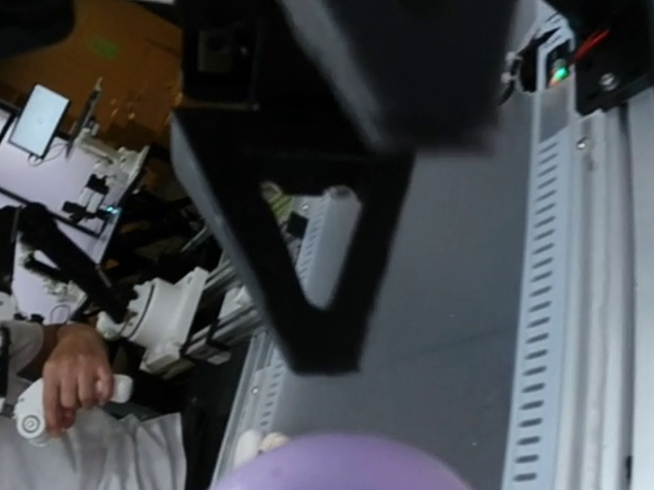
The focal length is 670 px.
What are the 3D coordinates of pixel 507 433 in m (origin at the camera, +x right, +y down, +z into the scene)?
(0.108, 0.112, 0.384)

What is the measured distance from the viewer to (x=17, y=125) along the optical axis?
3.07 m

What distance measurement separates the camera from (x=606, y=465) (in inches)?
12.34

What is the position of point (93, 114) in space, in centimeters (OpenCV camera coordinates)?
(-122.7, -68.9, 338.8)

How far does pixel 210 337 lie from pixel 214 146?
30.27 inches

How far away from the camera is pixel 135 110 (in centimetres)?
363.4

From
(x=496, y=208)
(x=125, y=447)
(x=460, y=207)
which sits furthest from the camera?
(x=125, y=447)

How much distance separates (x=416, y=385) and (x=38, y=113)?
3092 mm

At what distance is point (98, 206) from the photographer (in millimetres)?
3009

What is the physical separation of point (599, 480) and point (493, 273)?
18.5 centimetres

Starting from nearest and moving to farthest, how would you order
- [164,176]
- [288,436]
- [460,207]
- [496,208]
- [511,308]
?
[511,308] < [496,208] < [460,207] < [288,436] < [164,176]

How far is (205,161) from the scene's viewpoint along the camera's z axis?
0.16 m

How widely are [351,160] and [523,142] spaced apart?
37.1cm

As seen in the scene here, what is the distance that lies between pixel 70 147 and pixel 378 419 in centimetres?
307.7

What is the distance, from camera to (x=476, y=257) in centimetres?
49.4

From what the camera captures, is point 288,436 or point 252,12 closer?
point 252,12

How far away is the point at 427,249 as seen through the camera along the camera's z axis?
1.843 feet

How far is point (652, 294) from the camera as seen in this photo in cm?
33.8

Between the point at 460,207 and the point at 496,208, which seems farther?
the point at 460,207

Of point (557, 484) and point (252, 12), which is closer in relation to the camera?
point (252, 12)

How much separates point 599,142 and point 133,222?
282.7cm

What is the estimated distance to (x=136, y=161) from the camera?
113.86 inches

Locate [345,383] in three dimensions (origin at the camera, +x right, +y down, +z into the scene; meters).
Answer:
(0.016, 0.121, 0.580)
